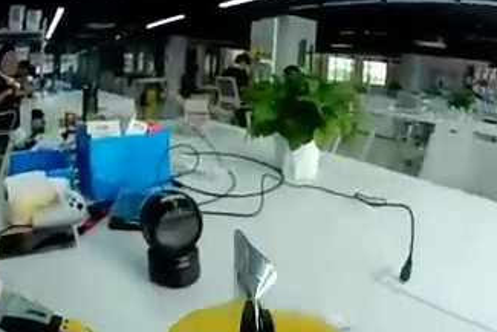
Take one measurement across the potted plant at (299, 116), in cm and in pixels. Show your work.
True size ≈ 25.4 cm
Endpoints: (274, 137), (342, 82)
Apparent size = sqrt((342 - 274)^2 + (137 - 82)^2) = 87 px
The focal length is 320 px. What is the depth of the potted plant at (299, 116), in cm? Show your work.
Distance = focal length * true size / apparent size = 320 * 25.4 / 87 = 93.4 cm
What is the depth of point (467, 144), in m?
0.973
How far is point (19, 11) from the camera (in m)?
3.820
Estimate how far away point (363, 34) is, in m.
5.239
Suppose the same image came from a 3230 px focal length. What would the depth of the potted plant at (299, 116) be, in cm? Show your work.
Distance = focal length * true size / apparent size = 3230 * 25.4 / 87 = 943.0 cm
